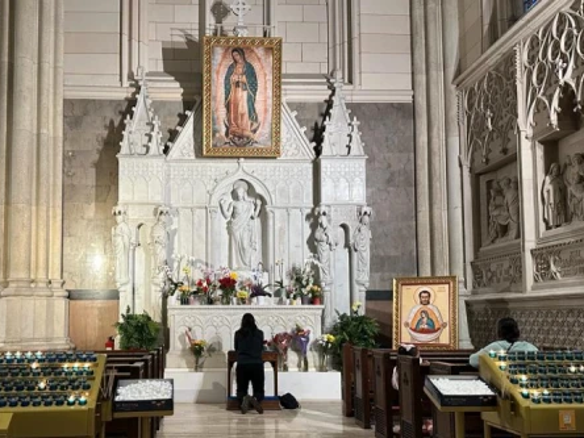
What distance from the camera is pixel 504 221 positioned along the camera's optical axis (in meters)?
12.2

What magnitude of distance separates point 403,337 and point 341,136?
4.16m

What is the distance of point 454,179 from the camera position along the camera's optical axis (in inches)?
546

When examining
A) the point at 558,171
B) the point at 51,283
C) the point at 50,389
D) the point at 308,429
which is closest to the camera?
the point at 50,389

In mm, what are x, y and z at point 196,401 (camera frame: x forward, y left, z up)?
(12090, 1459, -2798)

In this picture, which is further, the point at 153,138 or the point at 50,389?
the point at 153,138

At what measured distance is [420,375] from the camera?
24.3 feet

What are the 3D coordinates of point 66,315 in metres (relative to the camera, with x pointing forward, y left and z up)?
(13.15, 3.78, -1.61)

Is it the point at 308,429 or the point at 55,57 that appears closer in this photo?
the point at 308,429

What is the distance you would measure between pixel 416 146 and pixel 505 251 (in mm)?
3223

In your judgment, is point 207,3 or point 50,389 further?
point 207,3

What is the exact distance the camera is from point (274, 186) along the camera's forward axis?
14210 mm

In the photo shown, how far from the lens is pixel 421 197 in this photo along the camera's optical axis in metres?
14.4

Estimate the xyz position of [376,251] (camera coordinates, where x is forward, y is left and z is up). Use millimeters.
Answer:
(14451, -1535, -596)

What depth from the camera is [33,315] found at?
40.5ft

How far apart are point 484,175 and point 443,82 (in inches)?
82.9

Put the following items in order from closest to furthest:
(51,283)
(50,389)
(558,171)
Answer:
(50,389)
(558,171)
(51,283)

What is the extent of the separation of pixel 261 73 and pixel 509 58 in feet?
14.6

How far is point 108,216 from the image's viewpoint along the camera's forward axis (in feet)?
46.3

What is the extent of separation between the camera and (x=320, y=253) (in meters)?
13.9

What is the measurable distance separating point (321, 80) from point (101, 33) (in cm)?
416

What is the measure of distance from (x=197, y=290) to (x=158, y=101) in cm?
377

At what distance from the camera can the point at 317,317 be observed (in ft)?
43.6
